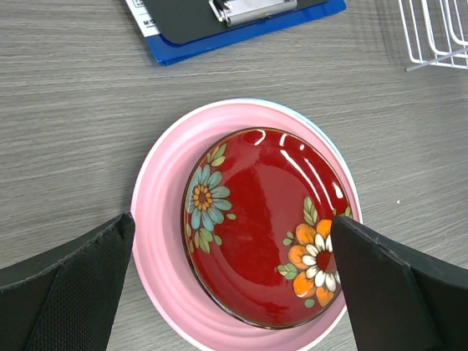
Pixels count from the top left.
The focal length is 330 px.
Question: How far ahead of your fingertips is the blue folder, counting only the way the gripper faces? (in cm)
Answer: 17.3 cm

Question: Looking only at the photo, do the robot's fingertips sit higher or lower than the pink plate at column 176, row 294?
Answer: higher

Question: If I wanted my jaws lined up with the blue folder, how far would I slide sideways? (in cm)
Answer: left by 5.6 cm

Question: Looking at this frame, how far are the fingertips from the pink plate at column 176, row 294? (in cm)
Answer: 10.4 cm

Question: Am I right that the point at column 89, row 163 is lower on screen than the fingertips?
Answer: no

